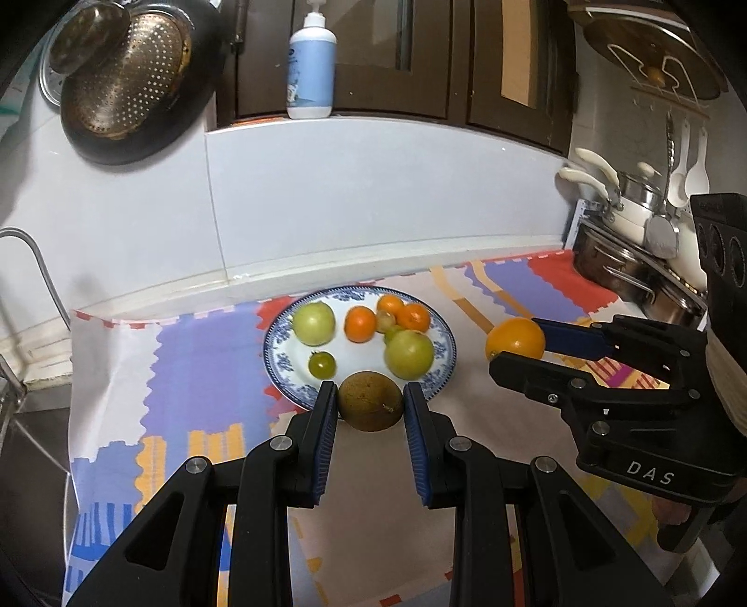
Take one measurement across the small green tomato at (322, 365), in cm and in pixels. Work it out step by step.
Actual size ≈ 2.9 cm
Edge pixels: (308, 368), (336, 363)
Size in the image = √((336 - 308)² + (368 - 363)²) = 28 px
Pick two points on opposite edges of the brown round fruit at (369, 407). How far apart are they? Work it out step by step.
Actual size ≈ 2.5 cm
Edge pixels: (368, 371), (371, 432)
Size in the image = √((371 - 368)² + (432 - 371)²) = 61 px
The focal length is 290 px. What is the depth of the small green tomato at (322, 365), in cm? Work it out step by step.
Depth = focal length × actual size / size in the image = 290 × 2.9 / 28 = 30.0 cm
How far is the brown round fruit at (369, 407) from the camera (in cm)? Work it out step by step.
Depth = focal length × actual size / size in the image = 290 × 2.5 / 61 = 11.9 cm
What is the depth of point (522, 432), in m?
0.238
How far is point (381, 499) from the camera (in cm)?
19.2
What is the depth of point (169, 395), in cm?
25.2
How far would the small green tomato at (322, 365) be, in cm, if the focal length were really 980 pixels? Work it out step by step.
Depth = focal length × actual size / size in the image = 980 × 2.9 / 28 = 101.5 cm
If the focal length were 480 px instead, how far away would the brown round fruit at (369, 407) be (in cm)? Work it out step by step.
Depth = focal length × actual size / size in the image = 480 × 2.5 / 61 = 19.7 cm
